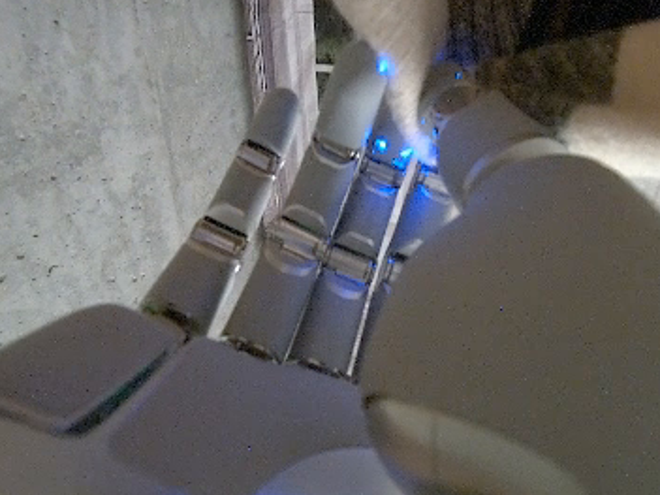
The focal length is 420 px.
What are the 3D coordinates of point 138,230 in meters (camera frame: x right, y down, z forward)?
(-0.300, -0.023, 0.673)

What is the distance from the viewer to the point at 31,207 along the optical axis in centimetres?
52.3

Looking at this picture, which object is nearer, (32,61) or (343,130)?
(343,130)

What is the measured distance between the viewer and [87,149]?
1.888ft

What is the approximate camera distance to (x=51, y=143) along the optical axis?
533 millimetres

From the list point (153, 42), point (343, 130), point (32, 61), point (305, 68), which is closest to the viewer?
point (343, 130)

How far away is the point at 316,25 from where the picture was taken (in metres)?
0.688

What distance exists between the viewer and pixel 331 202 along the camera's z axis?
4.99 inches

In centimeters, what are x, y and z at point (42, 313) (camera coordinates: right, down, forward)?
(-37.2, 8.0, 55.7)

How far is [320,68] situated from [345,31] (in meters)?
0.071

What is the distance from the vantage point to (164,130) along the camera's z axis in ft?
2.248

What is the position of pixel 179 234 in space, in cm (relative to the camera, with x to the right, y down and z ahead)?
(-26.7, -2.0, 76.1)

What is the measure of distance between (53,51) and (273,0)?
1.110 ft

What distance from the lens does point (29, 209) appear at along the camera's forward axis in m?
0.521

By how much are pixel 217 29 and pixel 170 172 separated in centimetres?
24.7

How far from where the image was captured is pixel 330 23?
67.8cm

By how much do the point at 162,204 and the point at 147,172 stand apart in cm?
5.7

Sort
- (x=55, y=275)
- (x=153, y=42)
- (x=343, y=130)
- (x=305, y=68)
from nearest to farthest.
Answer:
(x=343, y=130) → (x=55, y=275) → (x=153, y=42) → (x=305, y=68)

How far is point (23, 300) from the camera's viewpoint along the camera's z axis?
1.752ft

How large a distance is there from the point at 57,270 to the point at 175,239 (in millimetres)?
211

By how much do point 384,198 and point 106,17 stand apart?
59.0cm

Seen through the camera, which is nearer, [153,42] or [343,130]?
[343,130]
